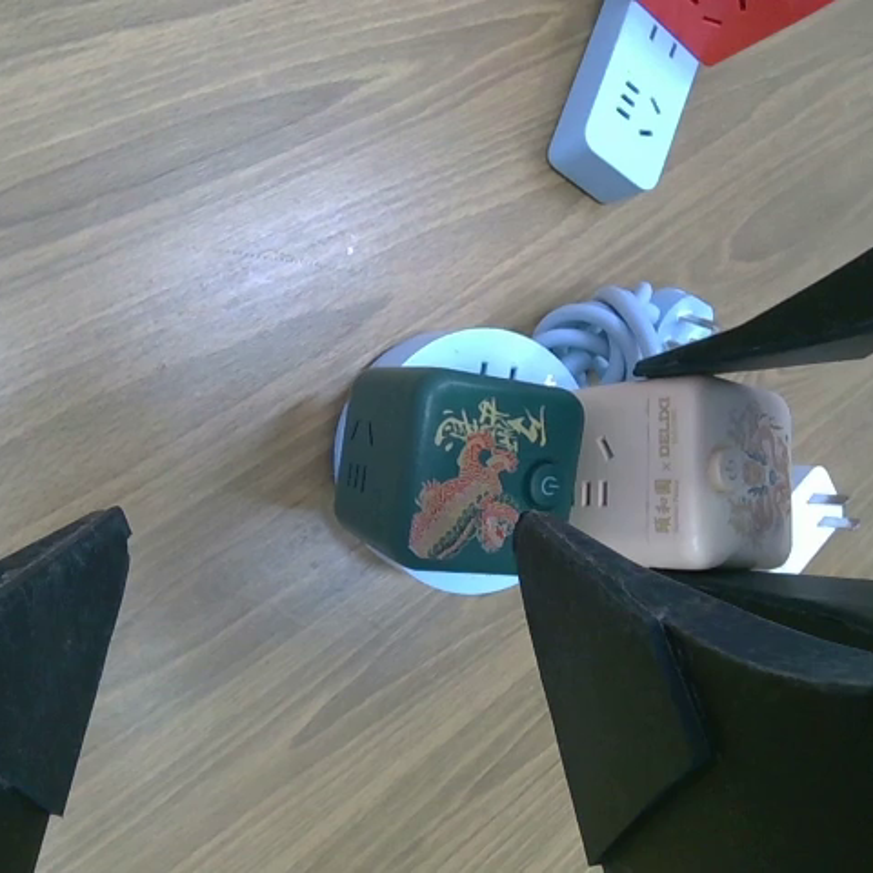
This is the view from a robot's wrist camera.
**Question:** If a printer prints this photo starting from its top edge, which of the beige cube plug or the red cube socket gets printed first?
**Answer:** The red cube socket

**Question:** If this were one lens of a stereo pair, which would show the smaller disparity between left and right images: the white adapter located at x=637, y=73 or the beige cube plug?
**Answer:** The white adapter

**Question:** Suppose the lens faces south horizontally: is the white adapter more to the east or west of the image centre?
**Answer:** West

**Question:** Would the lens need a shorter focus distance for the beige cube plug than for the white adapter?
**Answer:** Yes

